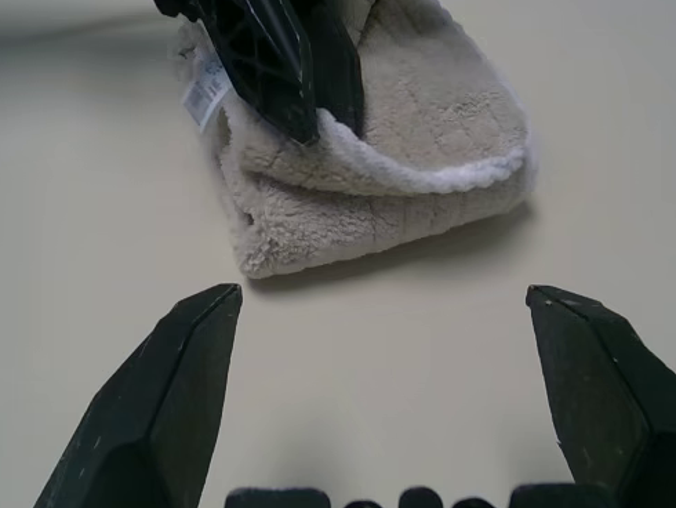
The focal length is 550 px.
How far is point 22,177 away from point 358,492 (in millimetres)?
182

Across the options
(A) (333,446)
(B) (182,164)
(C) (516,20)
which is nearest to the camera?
(A) (333,446)

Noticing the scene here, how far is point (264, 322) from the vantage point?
0.197 metres

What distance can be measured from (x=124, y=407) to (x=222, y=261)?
5.24 inches

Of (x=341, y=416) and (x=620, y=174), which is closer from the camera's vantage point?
(x=341, y=416)

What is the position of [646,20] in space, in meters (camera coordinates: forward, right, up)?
(0.378, 0.214, 0.162)

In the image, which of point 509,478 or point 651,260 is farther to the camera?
point 651,260

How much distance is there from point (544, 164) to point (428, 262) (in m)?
0.093

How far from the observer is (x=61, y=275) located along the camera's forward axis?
0.645 feet

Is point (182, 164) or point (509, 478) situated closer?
point (509, 478)

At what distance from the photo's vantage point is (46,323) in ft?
0.606

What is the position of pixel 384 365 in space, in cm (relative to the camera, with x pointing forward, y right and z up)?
(19.4, 1.6, -4.0)

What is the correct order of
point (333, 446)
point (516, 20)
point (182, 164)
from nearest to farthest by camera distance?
point (333, 446) < point (182, 164) < point (516, 20)

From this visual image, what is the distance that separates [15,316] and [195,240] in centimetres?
6.8

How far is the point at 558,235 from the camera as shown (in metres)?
0.243

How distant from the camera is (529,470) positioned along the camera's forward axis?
0.586 feet

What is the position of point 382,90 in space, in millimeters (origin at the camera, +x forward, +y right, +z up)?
(224, 18, 67)

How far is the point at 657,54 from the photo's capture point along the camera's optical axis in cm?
35.2

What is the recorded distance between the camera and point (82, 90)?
0.844 feet

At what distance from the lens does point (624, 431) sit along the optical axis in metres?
0.081

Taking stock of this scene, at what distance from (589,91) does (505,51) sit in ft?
0.177

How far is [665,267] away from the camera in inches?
9.50

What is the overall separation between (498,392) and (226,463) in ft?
0.319
